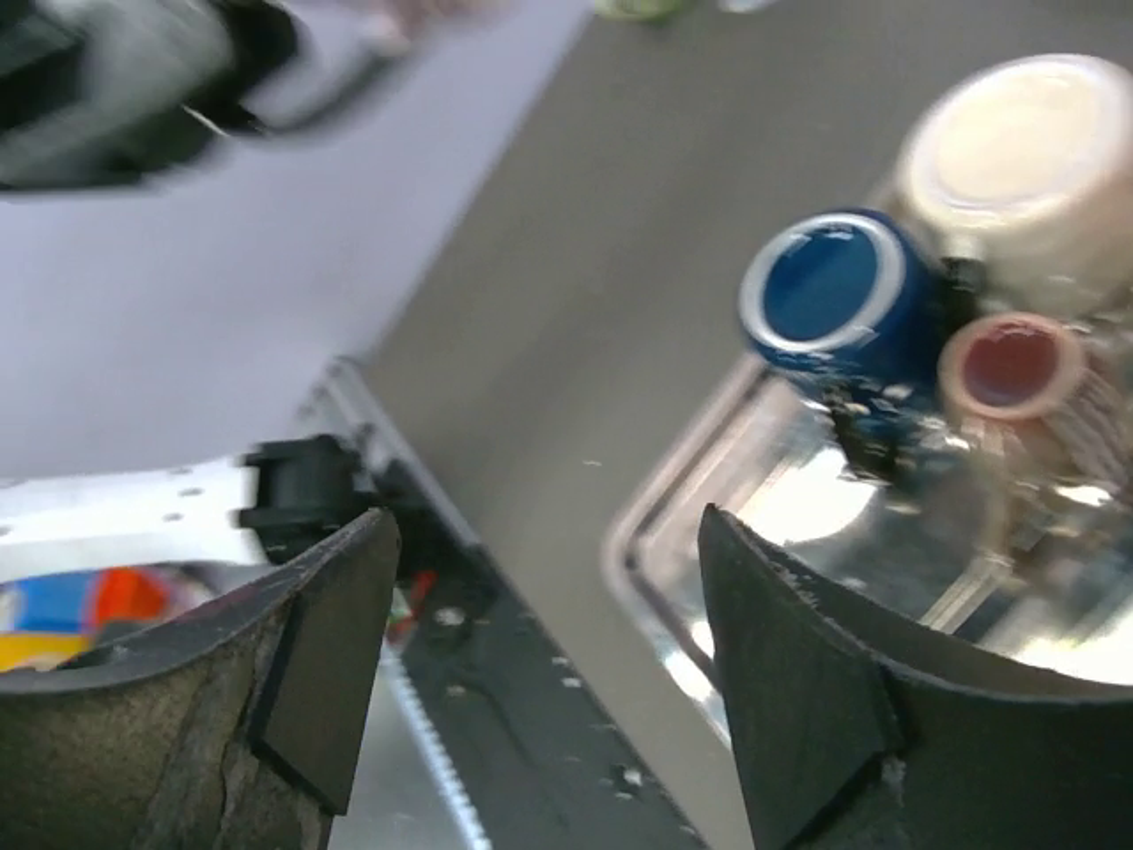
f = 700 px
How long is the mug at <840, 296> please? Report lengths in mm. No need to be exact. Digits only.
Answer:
110
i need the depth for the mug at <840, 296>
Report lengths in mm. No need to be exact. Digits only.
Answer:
307
